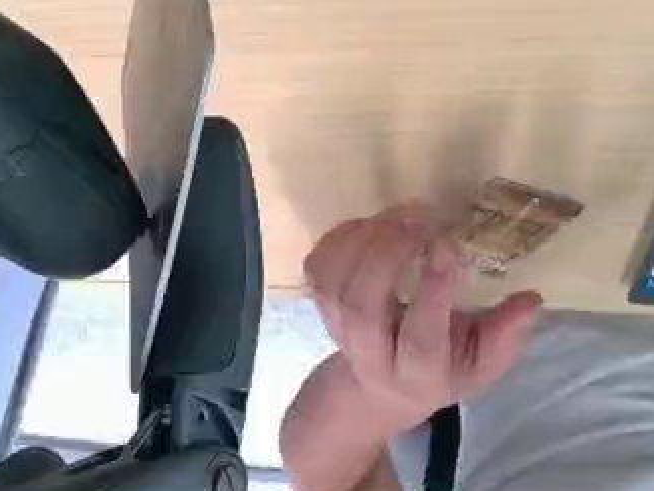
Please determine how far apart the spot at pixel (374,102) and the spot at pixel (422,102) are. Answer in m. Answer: 0.022 m
